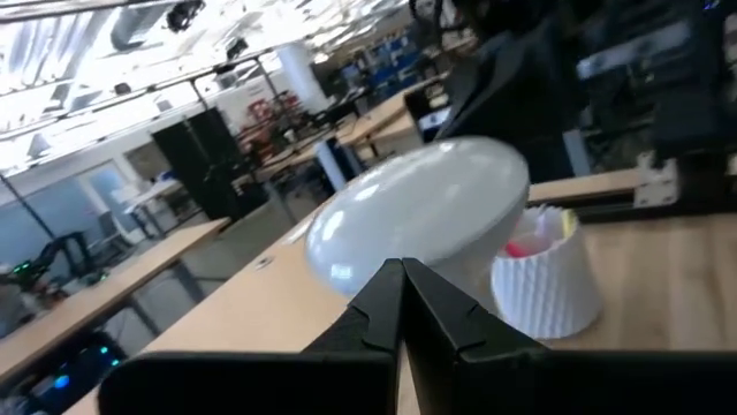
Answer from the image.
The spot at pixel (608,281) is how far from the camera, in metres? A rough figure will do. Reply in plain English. That's 0.5 metres.
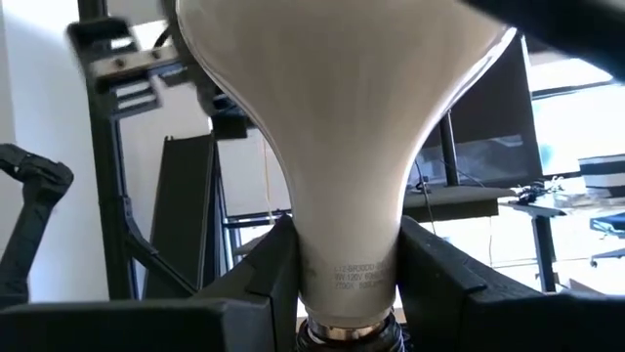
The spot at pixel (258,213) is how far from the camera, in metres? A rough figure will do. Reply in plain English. That's 2.8 metres.
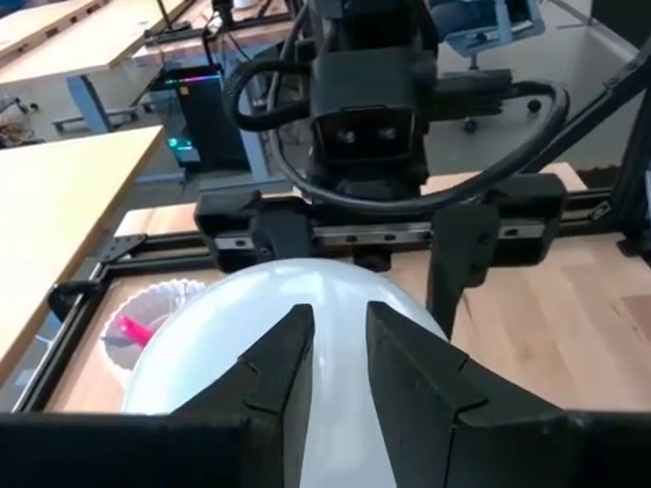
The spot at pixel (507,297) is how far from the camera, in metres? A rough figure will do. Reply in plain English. That's 0.5 metres.
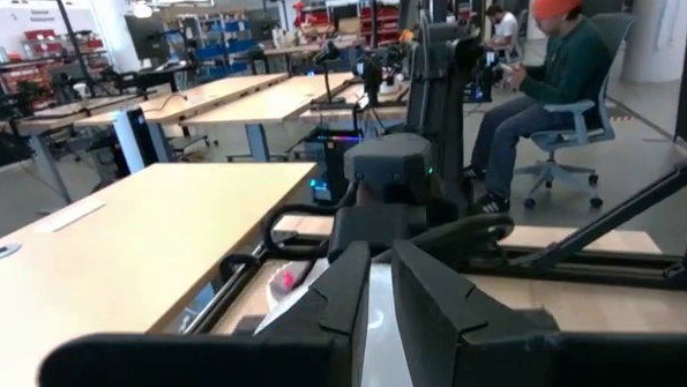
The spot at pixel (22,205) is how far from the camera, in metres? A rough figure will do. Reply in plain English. That's 3.0 metres.
